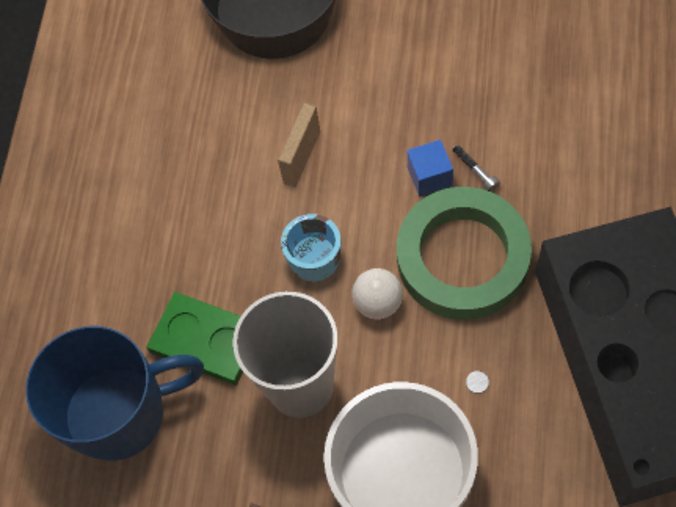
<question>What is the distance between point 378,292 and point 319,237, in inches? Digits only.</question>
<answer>3.6</answer>
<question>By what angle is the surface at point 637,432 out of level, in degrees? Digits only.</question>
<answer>0</answer>
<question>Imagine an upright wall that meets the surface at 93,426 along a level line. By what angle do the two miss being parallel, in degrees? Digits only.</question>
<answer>90</answer>
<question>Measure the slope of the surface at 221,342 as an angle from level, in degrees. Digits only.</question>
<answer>2</answer>
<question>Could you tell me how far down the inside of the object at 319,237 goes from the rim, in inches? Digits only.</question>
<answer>1.2</answer>
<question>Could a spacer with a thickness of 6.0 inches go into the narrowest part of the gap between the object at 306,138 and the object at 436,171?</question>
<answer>No</answer>
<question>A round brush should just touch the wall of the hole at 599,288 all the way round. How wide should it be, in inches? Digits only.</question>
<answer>1.9</answer>
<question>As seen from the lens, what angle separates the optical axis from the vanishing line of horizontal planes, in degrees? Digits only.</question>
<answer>65</answer>
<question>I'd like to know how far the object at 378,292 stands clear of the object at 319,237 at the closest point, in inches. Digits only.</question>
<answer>1.0</answer>
